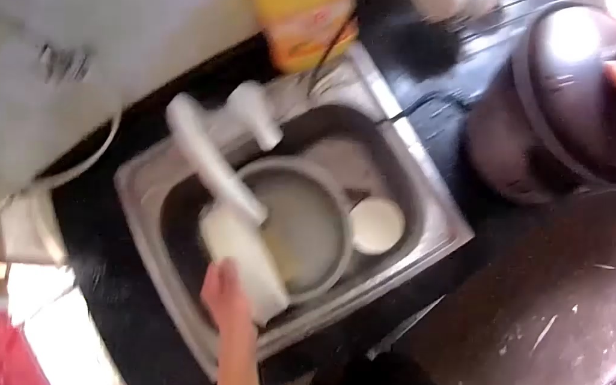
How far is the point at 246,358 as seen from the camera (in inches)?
17.17

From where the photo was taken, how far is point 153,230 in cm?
63.2

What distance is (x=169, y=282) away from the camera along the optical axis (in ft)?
1.974

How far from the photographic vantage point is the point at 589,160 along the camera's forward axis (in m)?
0.317

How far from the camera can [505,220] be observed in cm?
117.3

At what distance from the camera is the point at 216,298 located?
1.574 ft

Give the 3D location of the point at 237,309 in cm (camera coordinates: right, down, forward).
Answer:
(-9.9, 15.4, 47.0)

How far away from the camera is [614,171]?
1.022 feet

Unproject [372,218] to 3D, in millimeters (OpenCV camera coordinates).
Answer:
(124, 51, 709)

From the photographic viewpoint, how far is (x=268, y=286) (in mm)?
561

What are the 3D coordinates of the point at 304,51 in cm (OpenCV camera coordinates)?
(-1.3, -22.8, 57.3)

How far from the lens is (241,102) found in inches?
21.17
